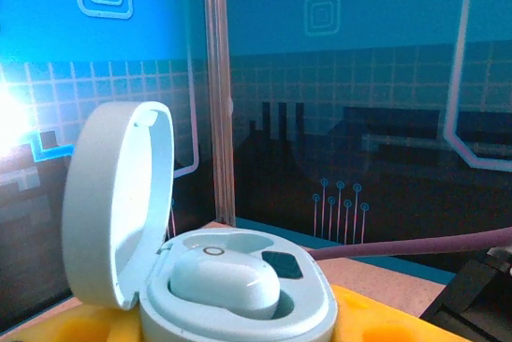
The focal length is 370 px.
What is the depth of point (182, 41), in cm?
80.5
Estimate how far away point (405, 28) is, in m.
0.634
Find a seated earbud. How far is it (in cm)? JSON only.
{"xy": [223, 285], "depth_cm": 7.2}
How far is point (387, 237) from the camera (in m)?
0.741
